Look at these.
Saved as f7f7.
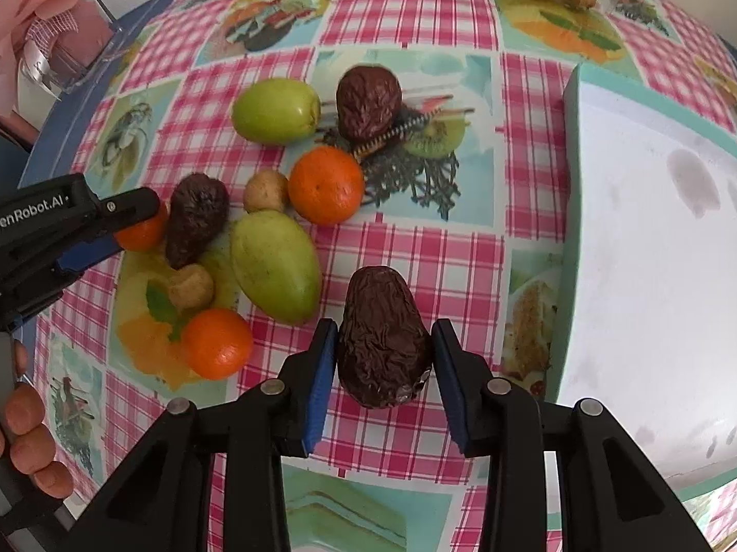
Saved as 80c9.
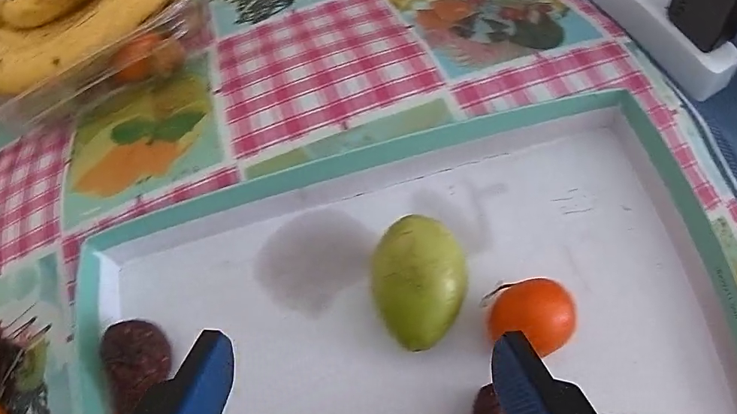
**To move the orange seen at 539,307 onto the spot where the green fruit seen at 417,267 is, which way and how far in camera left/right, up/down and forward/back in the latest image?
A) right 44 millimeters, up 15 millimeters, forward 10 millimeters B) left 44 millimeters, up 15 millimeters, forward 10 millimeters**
B

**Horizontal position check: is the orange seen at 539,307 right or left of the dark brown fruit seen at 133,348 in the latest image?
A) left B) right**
B

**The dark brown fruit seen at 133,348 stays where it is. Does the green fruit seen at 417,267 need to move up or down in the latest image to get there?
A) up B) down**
B

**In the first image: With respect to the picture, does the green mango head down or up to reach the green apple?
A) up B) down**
A

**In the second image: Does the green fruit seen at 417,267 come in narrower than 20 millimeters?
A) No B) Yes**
A

